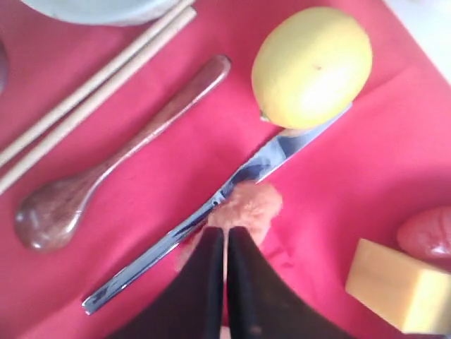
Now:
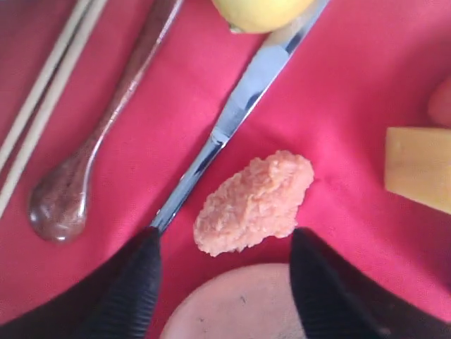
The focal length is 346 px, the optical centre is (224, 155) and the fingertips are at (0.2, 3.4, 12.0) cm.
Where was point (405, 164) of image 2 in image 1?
[367, 274]
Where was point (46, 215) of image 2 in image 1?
[36, 221]
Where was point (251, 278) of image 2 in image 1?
out of view
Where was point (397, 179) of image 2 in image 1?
[357, 285]
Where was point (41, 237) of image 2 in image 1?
[20, 239]
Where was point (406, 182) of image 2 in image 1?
[365, 290]
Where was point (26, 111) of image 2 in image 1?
[48, 120]
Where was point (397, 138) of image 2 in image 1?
[367, 248]
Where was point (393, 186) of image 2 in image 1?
[352, 290]
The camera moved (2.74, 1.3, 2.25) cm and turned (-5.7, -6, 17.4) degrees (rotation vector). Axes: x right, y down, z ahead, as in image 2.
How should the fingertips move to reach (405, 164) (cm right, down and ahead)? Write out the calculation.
In image 1: (367, 274)
Lens distortion: small
Corrected for the turn = (367, 274) rotated by (5.7, 6, -17.4) degrees = (433, 188)
Parallax in x = 433 - 405 = 28 px
Pixels from centre = 433 - 224 = 209 px
Depth = (focal length · move right - pixels from centre · move ahead) / parallax = (346 · 2.74 - 209 · 2.25) / 28 = (948.04 - 470.25) / 28 = 477.79 / 28 = 17.1 cm
Right of the camera = (x - centre x) · depth / focal length = (405 - 224) · 17.1 / 346 = 8.9 cm
Down from the camera = (y - centre y) · depth / focal length = (164 - 155) · 17.1 / 346 = 0.4 cm
From the fingertips = (right, down, depth) - fingertips = (8.9, 0.4, 17.1) - (0.2, 3.4, 12.0) = (8.7, -3.0, 5.1) cm
Would the fingertips close on that exact spot? no
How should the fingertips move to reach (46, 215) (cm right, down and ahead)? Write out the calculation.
In image 1: (36, 221)
Lens distortion: small
Corrected for the turn = (36, 221) rotated by (5.7, 6, -17.4) degrees = (104, 228)
Parallax in x = 104 - 46 = 58 px
Pixels from centre = 104 - 224 = -120 px
Depth = (focal length · move right - pixels from centre · move ahead) / parallax = (346 · 2.74 - (-120) · 2.25) / 58 = (948.04 - (-270)) / 58 = 1218.04 / 58 = 21.0 cm
Right of the camera ≈ -10.6 cm
Down from the camera ≈ 3.5 cm
From the fingertips = (right, down, depth) - fingertips = (-10.6, 3.5, 21.0) - (0.2, 3.4, 12.0) = (-10.8, 0.1, 9.0) cm
Would the fingertips close on that exact spot? no
